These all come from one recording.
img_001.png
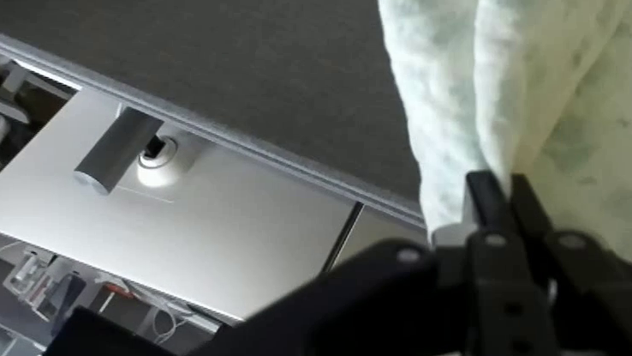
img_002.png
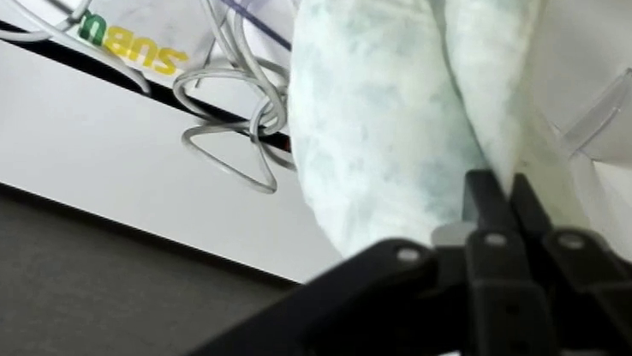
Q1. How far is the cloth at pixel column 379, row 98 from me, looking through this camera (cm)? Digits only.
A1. 17.8

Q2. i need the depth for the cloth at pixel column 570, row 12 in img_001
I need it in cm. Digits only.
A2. 16.1

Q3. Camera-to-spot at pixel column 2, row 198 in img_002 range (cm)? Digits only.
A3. 73.5

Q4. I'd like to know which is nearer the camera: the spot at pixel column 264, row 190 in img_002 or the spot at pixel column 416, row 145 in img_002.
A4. spot at pixel column 416, row 145 in img_002

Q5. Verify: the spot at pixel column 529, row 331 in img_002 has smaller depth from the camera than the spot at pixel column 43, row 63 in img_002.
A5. Yes.

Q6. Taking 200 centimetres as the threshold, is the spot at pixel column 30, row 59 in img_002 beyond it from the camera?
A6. No.

